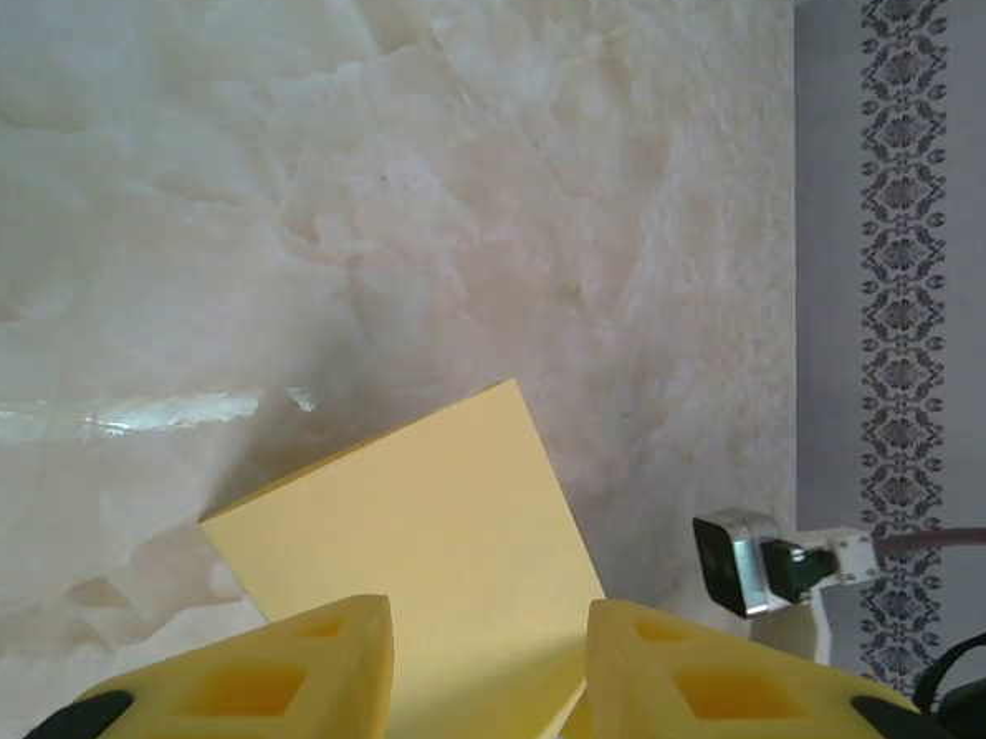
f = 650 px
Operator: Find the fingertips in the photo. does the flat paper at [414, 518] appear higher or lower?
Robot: In the photo, the flat paper at [414, 518] appears higher than the fingertips.
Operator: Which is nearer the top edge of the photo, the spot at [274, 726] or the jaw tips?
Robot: The jaw tips are nearer the top of the photo than the spot at [274, 726].
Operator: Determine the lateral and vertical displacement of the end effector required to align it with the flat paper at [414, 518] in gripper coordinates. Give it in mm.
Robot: Move the gripper 20 mm left and 33 mm down.
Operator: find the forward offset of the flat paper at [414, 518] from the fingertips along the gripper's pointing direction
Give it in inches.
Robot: Roughly 2.7 in.
